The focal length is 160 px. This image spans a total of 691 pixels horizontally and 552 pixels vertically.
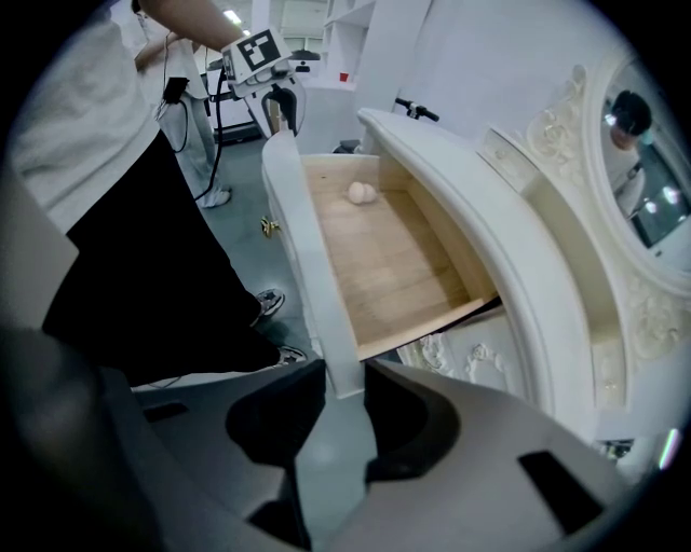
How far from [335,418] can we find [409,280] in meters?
0.787

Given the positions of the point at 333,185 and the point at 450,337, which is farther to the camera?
the point at 333,185

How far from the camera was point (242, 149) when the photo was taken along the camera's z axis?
1.284 meters

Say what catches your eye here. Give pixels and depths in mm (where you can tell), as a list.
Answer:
- panel [302,236]: 128 mm
- small brass knob [265,225]

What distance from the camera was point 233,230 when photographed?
2.991 ft

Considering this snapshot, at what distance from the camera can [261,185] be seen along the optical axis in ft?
3.554

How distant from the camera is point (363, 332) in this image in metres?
0.207

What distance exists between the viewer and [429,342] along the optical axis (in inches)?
10.66

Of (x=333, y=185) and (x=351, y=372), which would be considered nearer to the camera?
(x=351, y=372)

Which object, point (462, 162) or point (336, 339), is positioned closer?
point (336, 339)

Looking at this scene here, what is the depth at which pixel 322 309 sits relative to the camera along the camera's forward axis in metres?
0.117

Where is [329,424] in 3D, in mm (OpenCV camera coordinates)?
(-85, 697, 624)

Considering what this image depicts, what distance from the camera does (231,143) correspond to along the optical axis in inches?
51.89

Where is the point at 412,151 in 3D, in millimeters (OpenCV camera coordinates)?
(92, -180, 185)

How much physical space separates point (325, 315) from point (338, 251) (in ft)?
0.511

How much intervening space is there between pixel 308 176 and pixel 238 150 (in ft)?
6.274

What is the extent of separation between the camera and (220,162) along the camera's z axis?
1174 millimetres

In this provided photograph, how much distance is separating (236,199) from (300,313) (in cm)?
98.6
